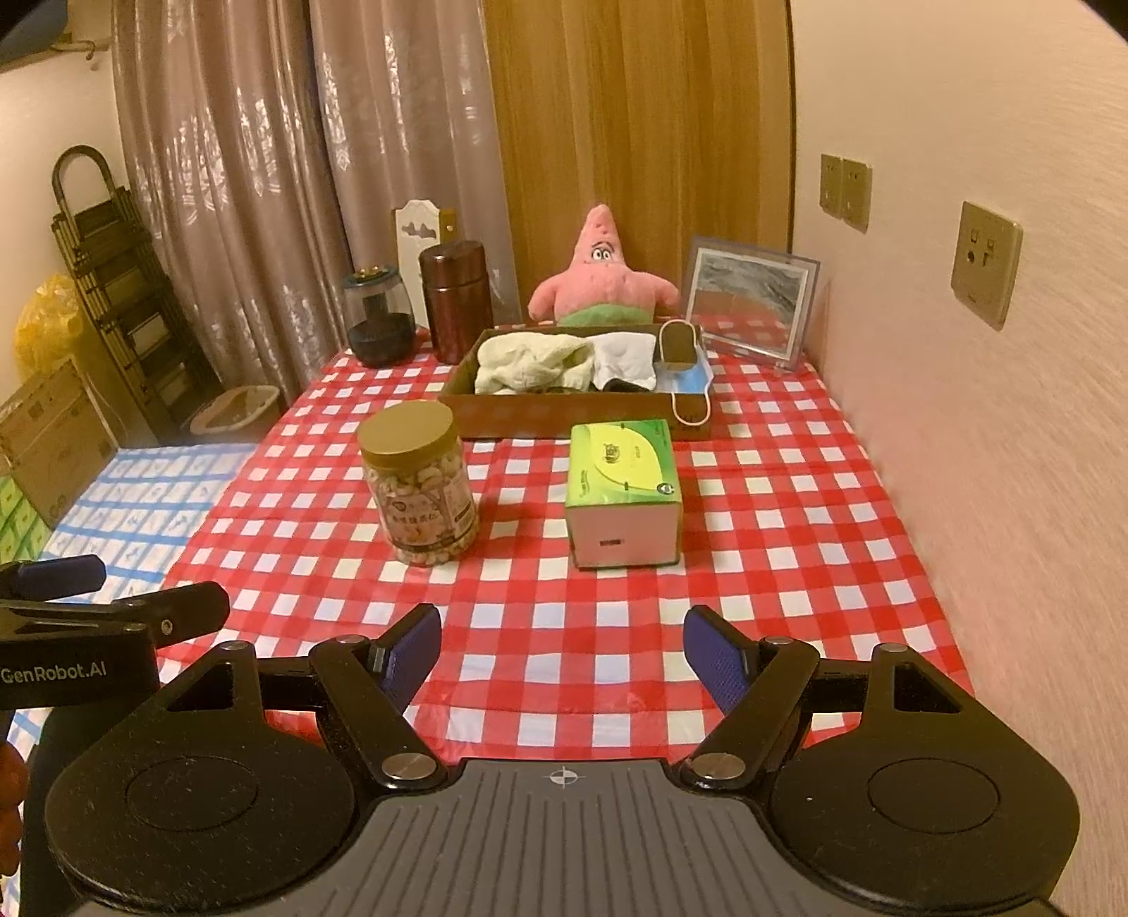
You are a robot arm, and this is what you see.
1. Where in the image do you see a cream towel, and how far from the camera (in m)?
column 526, row 364, 0.659 meters
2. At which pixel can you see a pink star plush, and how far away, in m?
column 600, row 279, 0.767 meters
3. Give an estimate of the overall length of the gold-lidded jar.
0.162 meters
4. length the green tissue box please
0.144 meters
